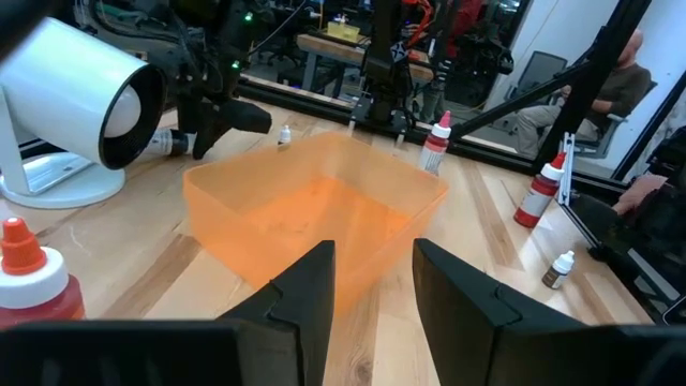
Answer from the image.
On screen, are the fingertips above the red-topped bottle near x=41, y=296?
Yes.
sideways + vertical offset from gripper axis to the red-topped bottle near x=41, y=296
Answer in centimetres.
Move 14.8 centimetres left and 4.0 centimetres down.
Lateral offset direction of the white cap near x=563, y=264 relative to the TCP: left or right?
Right, I think.
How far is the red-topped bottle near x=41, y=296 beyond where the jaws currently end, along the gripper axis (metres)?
That'd be 0.033 metres.
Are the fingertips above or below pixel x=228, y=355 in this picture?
The fingertips appear above pixel x=228, y=355 in the picture.
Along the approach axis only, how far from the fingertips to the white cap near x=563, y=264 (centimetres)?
I'd say 25.4 centimetres.
